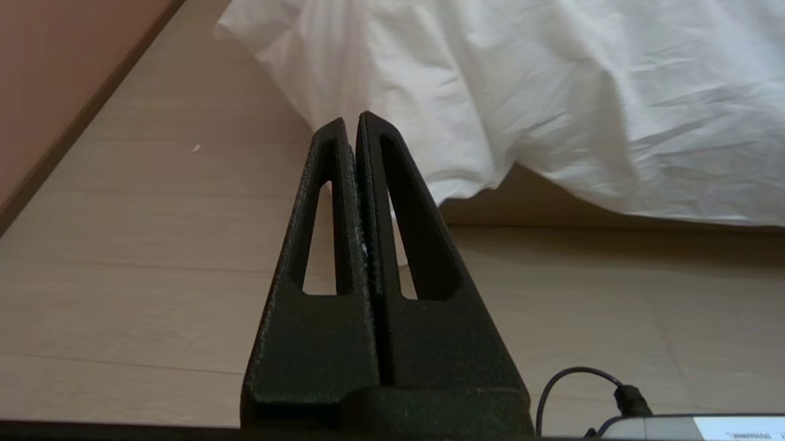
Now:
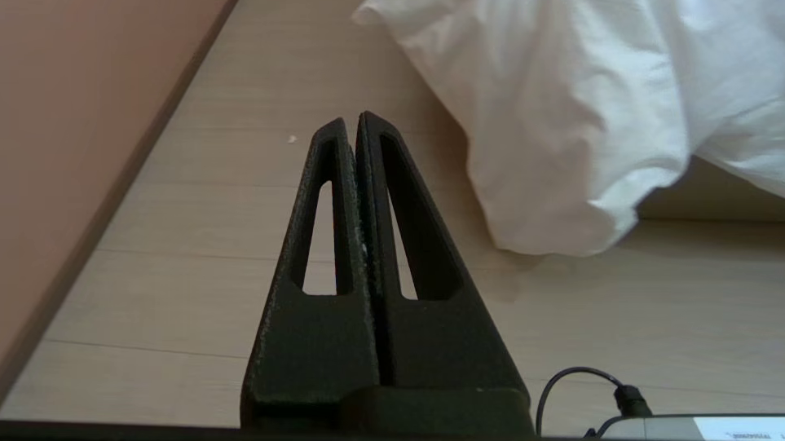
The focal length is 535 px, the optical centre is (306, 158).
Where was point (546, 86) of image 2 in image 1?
[353, 101]
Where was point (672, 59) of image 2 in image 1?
[462, 75]
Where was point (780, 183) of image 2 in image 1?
[589, 193]
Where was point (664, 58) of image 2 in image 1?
[454, 74]
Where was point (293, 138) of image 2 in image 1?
[197, 147]
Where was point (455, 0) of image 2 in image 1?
[289, 17]
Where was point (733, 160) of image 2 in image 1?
[546, 172]
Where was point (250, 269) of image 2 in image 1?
[128, 275]
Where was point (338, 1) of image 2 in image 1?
hidden
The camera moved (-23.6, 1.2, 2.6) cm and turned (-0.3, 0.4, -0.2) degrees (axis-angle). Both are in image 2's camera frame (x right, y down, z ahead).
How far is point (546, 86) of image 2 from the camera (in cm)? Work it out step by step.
Match in image 1: (353, 101)
Lens distortion: small
With the camera's turn undone = (353, 101) rotated by (0.3, -0.4, 0.2) degrees = (349, 98)
Disparity in x = 349 - 546 = -197 px
Pixels from centre = 349 - 306 = 43 px
Depth = (focal length * move right - pixels from centre * move ahead) / disparity = (535 * (-23.6) - 43 * 2.6) / (-197) = (-12626 - 111.8) / (-197) = -12737.8 / (-197) = 64.7 cm
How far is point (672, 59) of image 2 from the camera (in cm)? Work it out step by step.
Match in image 1: (462, 75)
Lens distortion: small
With the camera's turn undone = (462, 75) rotated by (0.3, -0.4, 0.2) degrees = (458, 73)
Disparity in x = 458 - 672 = -214 px
Pixels from centre = 458 - 306 = 152 px
Depth = (focal length * move right - pixels from centre * move ahead) / disparity = (535 * (-23.6) - 152 * 2.6) / (-214) = (-12626 - 395.2) / (-214) = -13021.2 / (-214) = 60.8 cm
